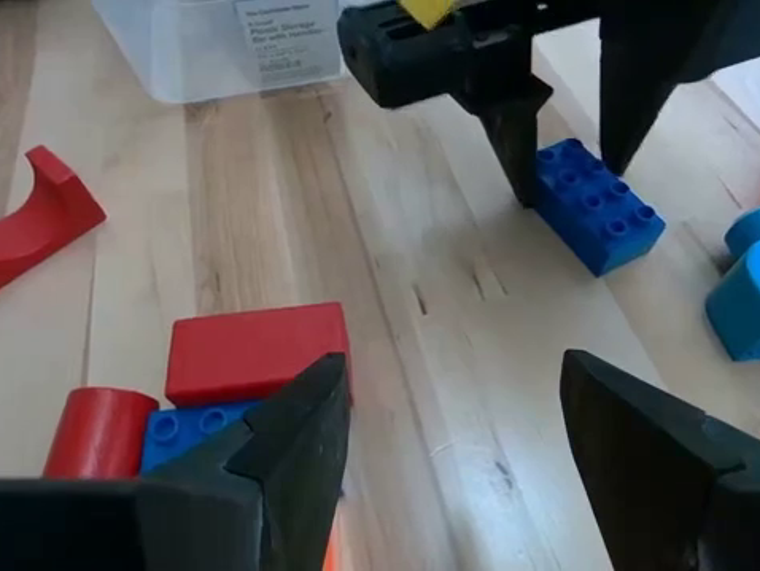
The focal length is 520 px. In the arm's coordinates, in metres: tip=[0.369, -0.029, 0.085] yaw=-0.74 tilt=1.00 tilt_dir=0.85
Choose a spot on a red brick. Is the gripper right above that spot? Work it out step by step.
Red brick: at (256, 352)
Spot straight below the gripper: (439, 490)
Error right in the image ≈ -0.063 m
Error up in the image ≈ 0.036 m
Image right, in the arm's axes = (cos(yaw), sin(yaw)) = (cos(-0.74), sin(-0.74)) = (0.738, -0.674)
Image up, in the arm's axes = (-sin(yaw), cos(yaw)) = (0.674, 0.738)
Move = error right * image right + error up * image up = -0.063 * (0.738, -0.674) + 0.036 * (0.674, 0.738) = (-0.022, 0.069) m
New position = tip + move = (0.369, -0.029) + (-0.022, 0.069) = (0.347, 0.040) m
Length of the move = sqrt((-0.022)^2 + 0.069^2) = 0.072 m
Lined up (within 0.02 m)? 0.072 >= 0.02, so no
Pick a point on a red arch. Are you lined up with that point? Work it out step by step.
Red arch: at (7, 223)
Spot straight below the gripper: (439, 490)
Error right in the image ≈ -0.191 m
Error up in the image ≈ 0.108 m
Image right, in the arm's axes = (cos(yaw), sin(yaw)) = (cos(-0.74), sin(-0.74)) = (0.738, -0.674)
Image up, in the arm's axes = (-sin(yaw), cos(yaw)) = (0.674, 0.738)
Move = error right * image right + error up * image up = -0.191 * (0.738, -0.674) + 0.108 * (0.674, 0.738) = (-0.068, 0.208) m
New position = tip + move = (0.369, -0.029) + (-0.068, 0.208) = (0.301, 0.179) m
Length of the move = sqrt((-0.068)^2 + 0.208^2) = 0.219 m
Lined up (within 0.02 m)? 0.219 >= 0.02, so no
